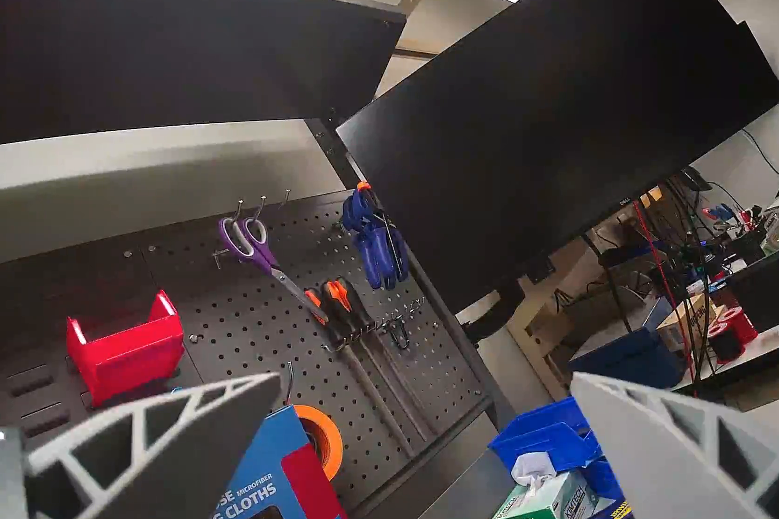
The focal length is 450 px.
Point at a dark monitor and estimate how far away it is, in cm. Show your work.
Pixel: (559, 130)
Opposite edges: (392, 217), (722, 6)
Span in the image = √((722 - 392)² + (217 - 6)²) = 392 px
True span ≈ 60.3 cm
Depth = focal length · true span / span in the image = 450 · 60.3 / 392 = 69.2 cm
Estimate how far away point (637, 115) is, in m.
0.644
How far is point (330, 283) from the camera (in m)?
0.770
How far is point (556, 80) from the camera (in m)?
0.662
